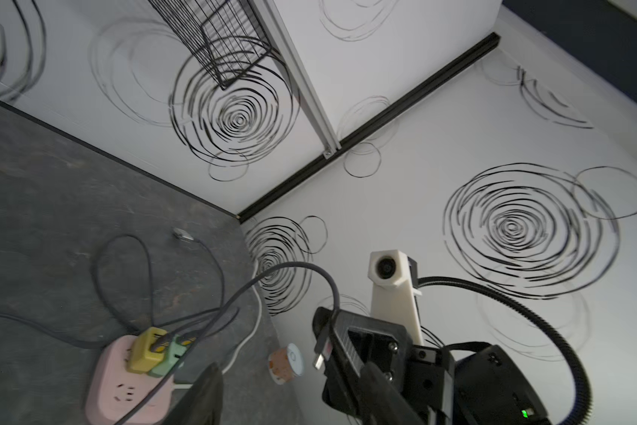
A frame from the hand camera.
Q1. Could a small rightward step, from the camera's view, help line the gripper up with the yellow charger?
A1. no

Q2. If grasping right here misses the pink power strip, should the retry be further to the right or left in the camera view?
A2. left

Q3. Sideways bump of the pink power strip with the gripper: leading edge is right or left, camera view?
A3. left

Q4. Does dragging the yellow charger leftward take it away from the middle of the image?
A4. yes

